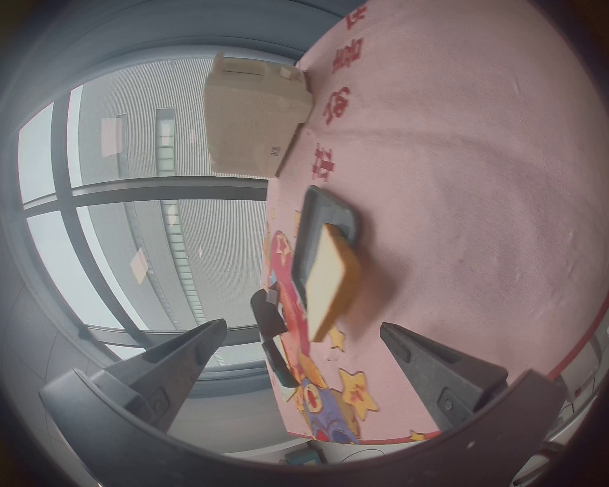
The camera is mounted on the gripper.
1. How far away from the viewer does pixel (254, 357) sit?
about 1.906m
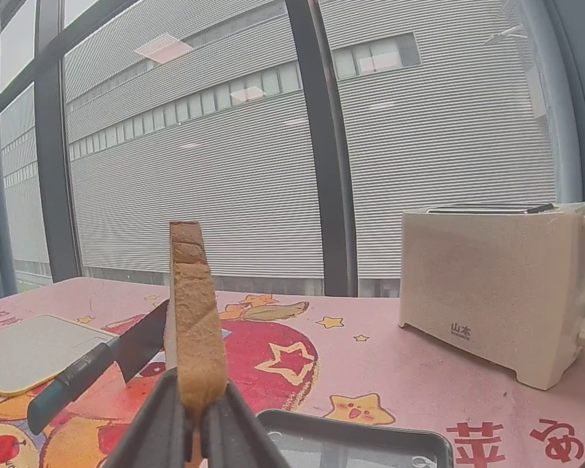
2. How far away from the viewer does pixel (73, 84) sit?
about 1.215m
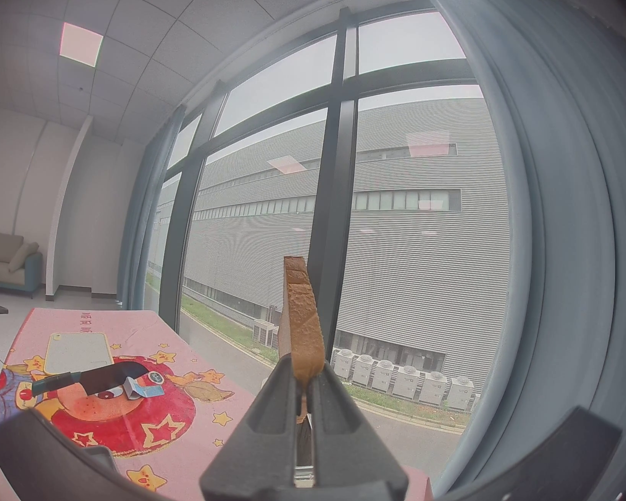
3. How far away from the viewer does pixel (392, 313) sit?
about 0.611m
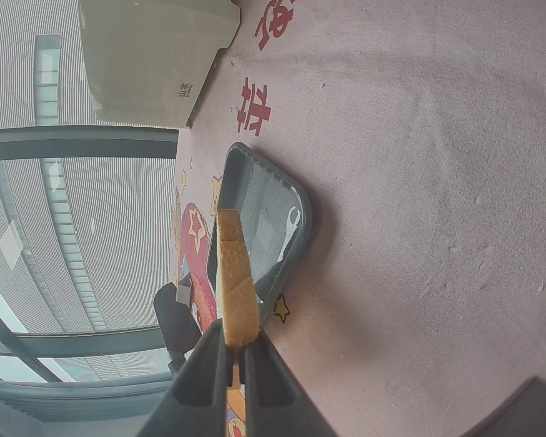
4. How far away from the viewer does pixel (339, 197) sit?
about 0.101m
